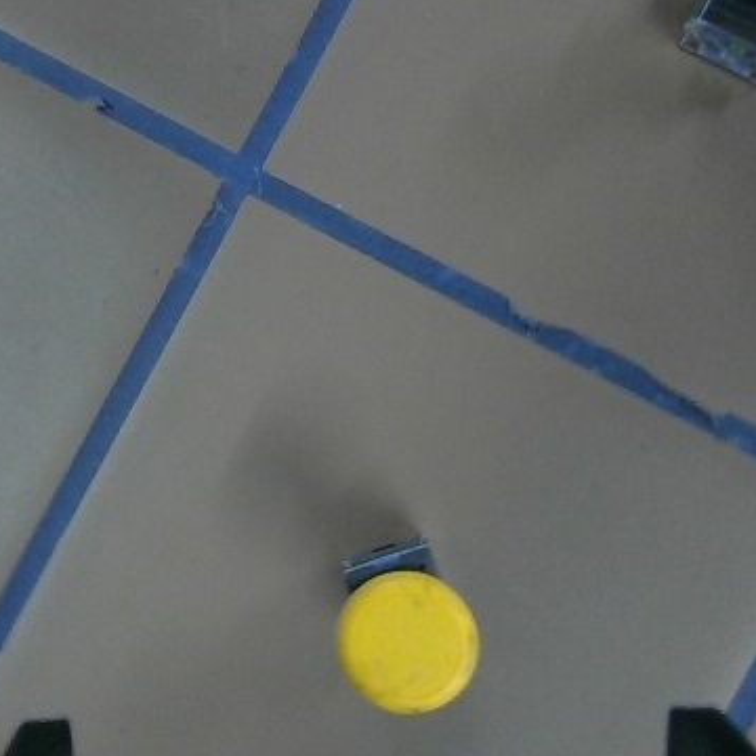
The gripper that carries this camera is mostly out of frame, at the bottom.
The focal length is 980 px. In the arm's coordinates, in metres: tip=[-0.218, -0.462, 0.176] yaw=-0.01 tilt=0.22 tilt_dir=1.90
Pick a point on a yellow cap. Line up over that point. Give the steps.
Yellow cap: pixel (406, 626)
Where the gripper would land: (367, 634)
Error right in the image ~ 0.011 m
Error up in the image ~ 0.003 m
Image right, in the arm's axes = (cos(yaw), sin(yaw)) = (cos(-0.01), sin(-0.01)) = (1.000, -0.010)
Image up, in the arm's axes = (-sin(yaw), cos(yaw)) = (0.010, 1.000)
Move = error right * image right + error up * image up = 0.011 * (1.000, -0.010) + 0.003 * (0.010, 1.000) = (0.011, 0.003) m
New position = tip + move = (-0.218, -0.462) + (0.011, 0.003) = (-0.207, -0.459) m
Distance to move = sqrt(0.011**2 + 0.003**2) = 0.011 m
Lined up already (within 0.02 m)? 0.011 < 0.02, so yes
